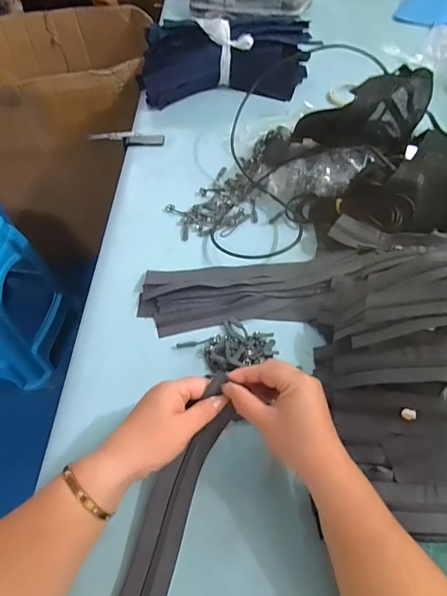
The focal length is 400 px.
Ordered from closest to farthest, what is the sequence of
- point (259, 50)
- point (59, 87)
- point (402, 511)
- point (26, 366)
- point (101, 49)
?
point (402, 511) < point (259, 50) < point (59, 87) < point (26, 366) < point (101, 49)

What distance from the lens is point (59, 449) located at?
16.71 inches

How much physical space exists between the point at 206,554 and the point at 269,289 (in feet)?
1.012

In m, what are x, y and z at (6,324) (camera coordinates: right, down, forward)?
(-0.624, 0.077, 1.146)

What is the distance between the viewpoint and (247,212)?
2.108ft

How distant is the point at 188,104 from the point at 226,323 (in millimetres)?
562

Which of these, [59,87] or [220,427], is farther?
[59,87]

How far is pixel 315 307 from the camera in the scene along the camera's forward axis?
0.522 meters

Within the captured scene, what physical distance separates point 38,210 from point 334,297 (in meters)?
1.167

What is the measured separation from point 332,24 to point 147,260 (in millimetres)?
893

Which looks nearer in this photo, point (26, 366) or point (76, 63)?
point (26, 366)

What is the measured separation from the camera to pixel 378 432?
392 mm

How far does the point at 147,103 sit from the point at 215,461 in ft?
2.437

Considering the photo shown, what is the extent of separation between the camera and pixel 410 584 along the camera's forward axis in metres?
0.286

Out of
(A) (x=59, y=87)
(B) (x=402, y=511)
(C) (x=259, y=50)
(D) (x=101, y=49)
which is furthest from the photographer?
(D) (x=101, y=49)

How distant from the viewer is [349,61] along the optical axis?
0.900 metres

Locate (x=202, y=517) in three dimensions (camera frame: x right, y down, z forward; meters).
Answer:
(-0.021, 0.211, 0.382)

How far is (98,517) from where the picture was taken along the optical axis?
332 millimetres

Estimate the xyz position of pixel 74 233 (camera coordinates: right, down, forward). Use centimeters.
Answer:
(-52.2, -22.6, 139.2)

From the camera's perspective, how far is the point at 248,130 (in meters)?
0.733

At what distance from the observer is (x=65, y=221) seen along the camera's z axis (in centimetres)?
137.0

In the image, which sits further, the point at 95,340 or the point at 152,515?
the point at 95,340

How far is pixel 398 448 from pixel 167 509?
8.97 inches
